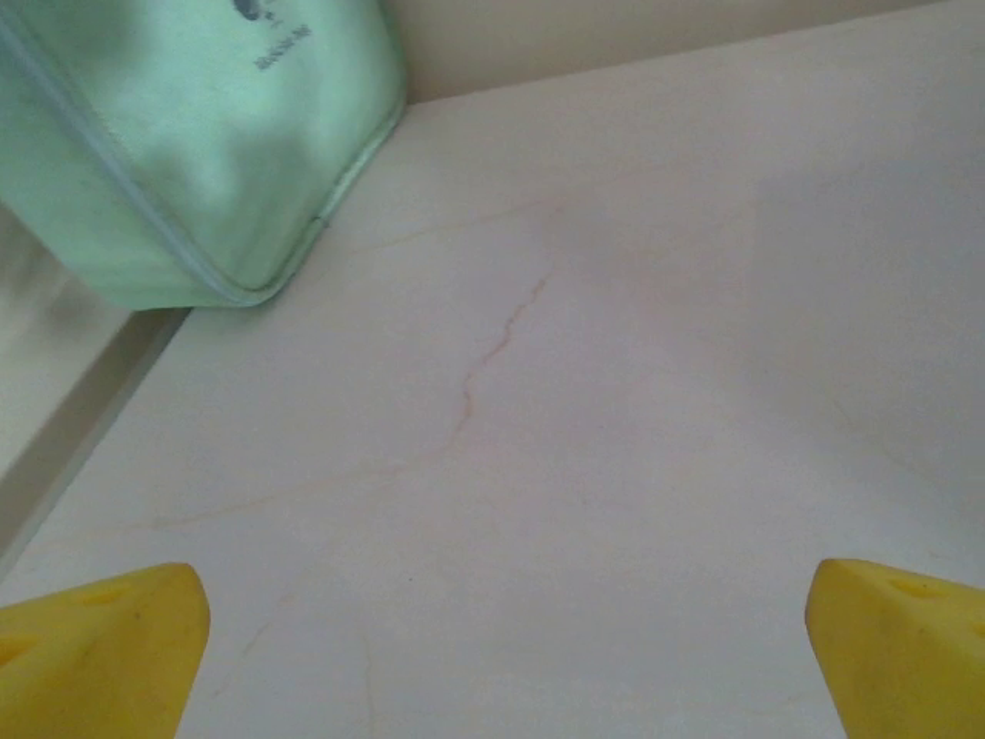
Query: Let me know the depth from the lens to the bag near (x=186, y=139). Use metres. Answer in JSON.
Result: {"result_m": 0.266}
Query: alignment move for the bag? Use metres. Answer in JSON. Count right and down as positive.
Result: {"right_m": -0.139, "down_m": -0.048}
